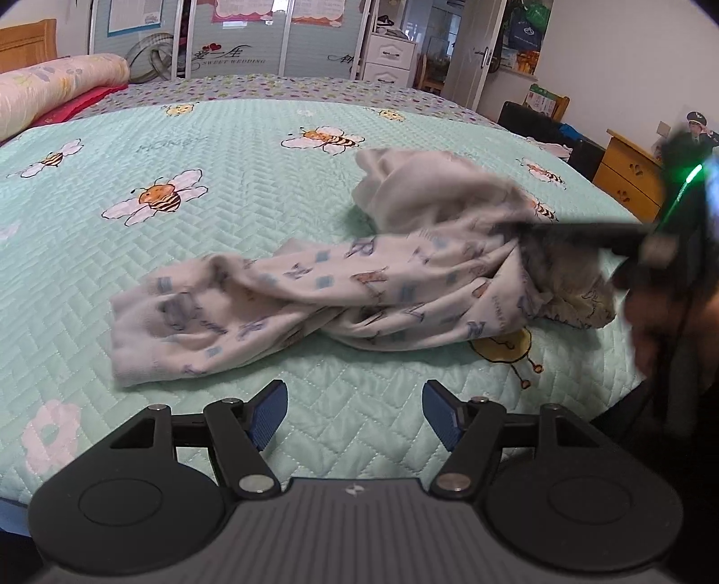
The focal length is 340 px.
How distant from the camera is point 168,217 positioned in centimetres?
30.4

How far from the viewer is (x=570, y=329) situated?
0.284 m

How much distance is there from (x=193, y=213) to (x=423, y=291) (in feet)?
0.841

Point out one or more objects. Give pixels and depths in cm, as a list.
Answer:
- wardrobe door (234, 61): 177.1 cm
- letter-printed garment (341, 292): 18.6 cm

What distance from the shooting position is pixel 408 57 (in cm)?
203.2

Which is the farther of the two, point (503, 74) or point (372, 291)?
point (503, 74)

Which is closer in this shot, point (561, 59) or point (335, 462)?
point (335, 462)

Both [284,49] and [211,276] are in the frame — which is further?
[284,49]

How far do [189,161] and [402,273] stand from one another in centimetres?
39.7

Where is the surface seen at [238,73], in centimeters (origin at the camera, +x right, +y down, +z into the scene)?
(-83.2, -164.3, 185.0)

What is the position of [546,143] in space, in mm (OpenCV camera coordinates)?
(1149, -973, 1612)

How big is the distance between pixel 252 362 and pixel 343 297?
0.232 feet

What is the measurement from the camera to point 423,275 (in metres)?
0.205

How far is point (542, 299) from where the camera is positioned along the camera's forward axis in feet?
0.759

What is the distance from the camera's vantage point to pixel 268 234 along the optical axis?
0.308 meters

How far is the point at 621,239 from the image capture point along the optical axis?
14.5 centimetres

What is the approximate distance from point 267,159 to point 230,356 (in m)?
0.361

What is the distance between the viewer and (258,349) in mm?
192
